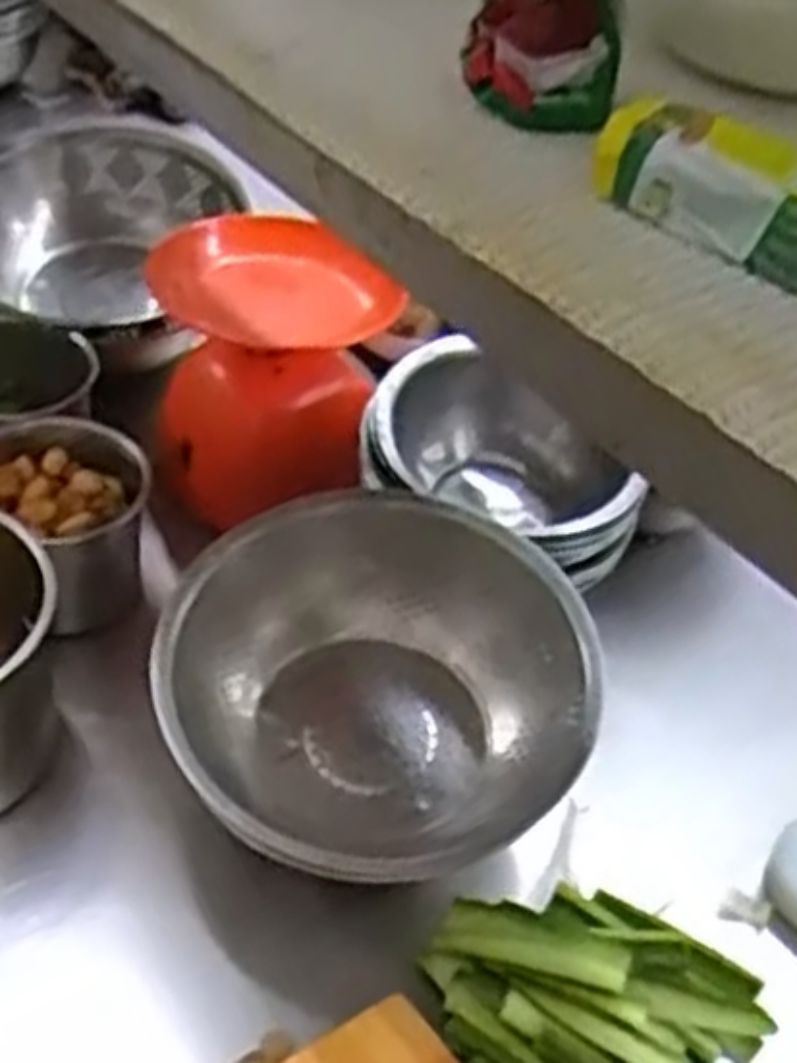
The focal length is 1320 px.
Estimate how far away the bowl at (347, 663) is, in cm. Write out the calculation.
Edges: (149, 688), (602, 688)
True size ≈ 24.9 cm
Size in the image = 602 - 149 = 453 px
Distance = focal length * true size / size in the image = 1320 * 24.9 / 453 = 72.6 cm
